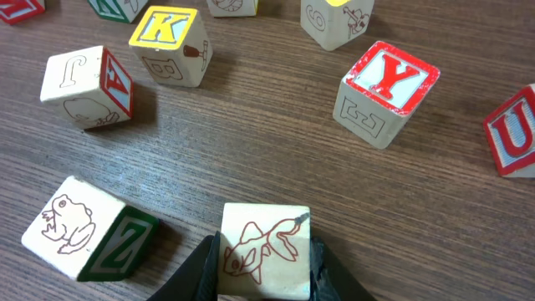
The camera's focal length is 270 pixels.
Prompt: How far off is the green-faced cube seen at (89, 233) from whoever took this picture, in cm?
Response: 9.7

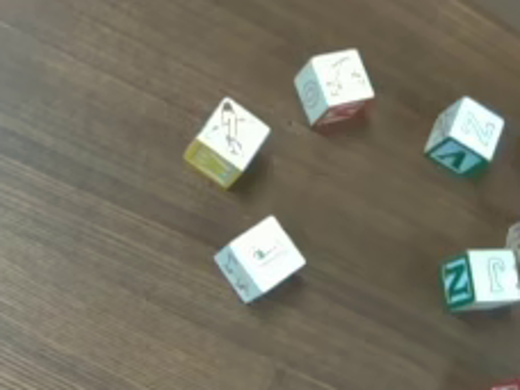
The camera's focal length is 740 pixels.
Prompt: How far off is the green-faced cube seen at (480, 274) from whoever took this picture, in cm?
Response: 40.3

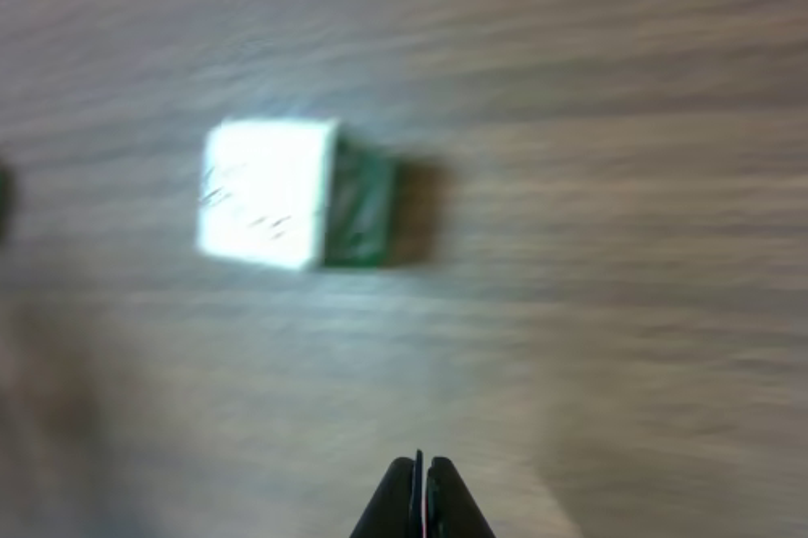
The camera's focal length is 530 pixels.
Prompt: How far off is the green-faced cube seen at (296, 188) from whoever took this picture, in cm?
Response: 10.8

